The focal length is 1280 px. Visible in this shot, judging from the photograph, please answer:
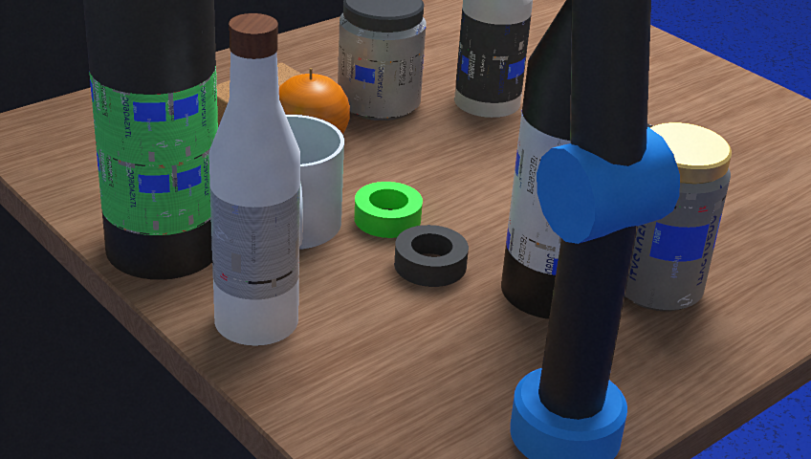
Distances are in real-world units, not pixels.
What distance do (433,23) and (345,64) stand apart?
0.764 feet

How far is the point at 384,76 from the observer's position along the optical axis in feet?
3.753

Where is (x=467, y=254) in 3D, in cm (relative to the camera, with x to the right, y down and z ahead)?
(4.7, 1.9, 97.1)

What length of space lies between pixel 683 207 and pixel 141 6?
15.53 inches

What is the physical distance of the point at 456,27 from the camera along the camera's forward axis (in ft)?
4.447

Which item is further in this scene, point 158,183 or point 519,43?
point 519,43

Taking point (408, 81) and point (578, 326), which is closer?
point (578, 326)

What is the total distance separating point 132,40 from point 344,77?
0.343 m

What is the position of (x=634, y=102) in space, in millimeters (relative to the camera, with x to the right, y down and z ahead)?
(123, -68, 688)

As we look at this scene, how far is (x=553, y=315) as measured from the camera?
77.1cm

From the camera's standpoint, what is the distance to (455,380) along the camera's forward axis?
875 mm

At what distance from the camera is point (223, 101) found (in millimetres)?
1123

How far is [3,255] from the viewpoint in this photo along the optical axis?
145.1 centimetres

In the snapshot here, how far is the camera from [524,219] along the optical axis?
0.907 m

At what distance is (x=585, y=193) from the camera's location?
2.278ft

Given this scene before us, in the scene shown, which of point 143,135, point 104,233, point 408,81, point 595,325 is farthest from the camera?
point 408,81

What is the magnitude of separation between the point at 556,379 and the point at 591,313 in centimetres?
5.8

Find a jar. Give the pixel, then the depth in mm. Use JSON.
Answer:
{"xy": [382, 56], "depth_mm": 1133}
